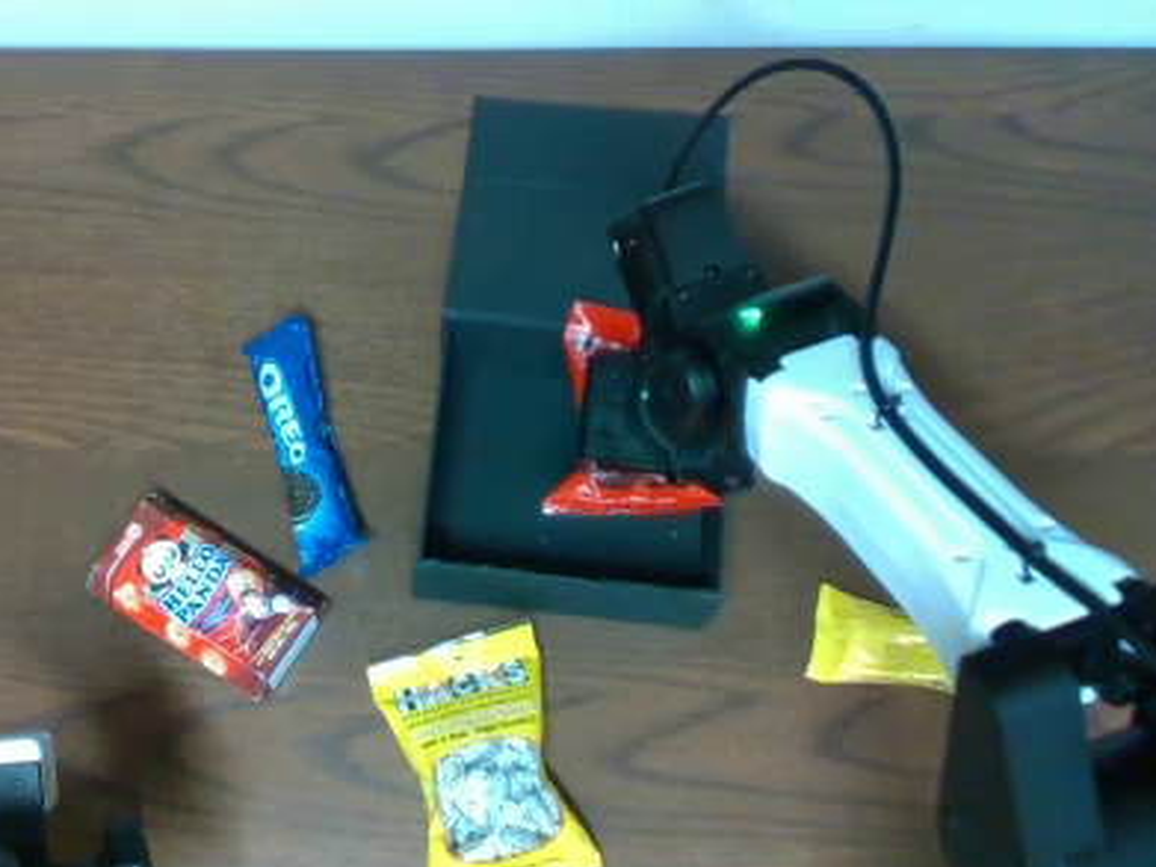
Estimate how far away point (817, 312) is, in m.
0.61
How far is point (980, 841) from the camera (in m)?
0.49
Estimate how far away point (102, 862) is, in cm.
68.5
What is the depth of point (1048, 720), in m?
0.44
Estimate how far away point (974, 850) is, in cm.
49.6
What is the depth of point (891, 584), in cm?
54.2
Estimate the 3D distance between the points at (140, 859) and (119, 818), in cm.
2.5
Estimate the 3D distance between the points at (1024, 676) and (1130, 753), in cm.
7.9
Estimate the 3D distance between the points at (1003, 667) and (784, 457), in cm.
16.3
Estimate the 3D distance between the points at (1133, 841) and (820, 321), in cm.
25.1
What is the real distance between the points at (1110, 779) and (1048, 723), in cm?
6.1
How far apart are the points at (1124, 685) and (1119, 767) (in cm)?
3.2
